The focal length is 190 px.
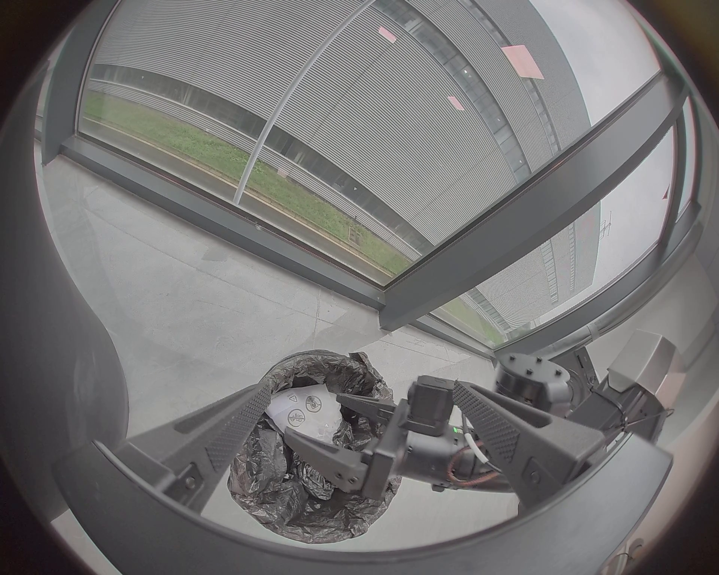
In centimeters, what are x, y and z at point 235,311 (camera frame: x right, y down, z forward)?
(-29.2, 5.5, 41.1)

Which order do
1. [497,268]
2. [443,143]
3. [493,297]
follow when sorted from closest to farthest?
[443,143]
[497,268]
[493,297]

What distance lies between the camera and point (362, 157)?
1.367 feet

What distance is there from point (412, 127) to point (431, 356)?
34.95 inches

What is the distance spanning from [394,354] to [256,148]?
0.772 meters

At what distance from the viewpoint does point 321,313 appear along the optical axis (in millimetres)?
584

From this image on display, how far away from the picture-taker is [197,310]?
34.9 cm

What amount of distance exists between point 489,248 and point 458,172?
22.8 centimetres

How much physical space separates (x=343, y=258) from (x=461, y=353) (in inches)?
38.96

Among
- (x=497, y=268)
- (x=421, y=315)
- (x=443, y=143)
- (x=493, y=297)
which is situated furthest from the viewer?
(x=493, y=297)

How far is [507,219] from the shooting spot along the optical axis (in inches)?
18.14

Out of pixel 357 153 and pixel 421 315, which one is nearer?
pixel 357 153

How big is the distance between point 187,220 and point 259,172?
0.792 feet

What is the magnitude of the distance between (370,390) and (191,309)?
0.403 m

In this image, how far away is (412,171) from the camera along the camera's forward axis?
1.461 feet

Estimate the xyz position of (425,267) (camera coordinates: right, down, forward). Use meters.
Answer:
(0.234, -0.074, 0.660)

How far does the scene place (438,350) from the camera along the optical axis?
0.934 meters

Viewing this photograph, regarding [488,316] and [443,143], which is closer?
[443,143]

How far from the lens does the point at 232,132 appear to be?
33.3 cm

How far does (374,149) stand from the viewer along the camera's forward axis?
1.318ft

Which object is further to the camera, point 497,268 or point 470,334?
point 470,334

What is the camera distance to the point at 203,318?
0.352 metres

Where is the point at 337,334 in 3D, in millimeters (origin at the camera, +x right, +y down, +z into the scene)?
(-67, 142, 584)
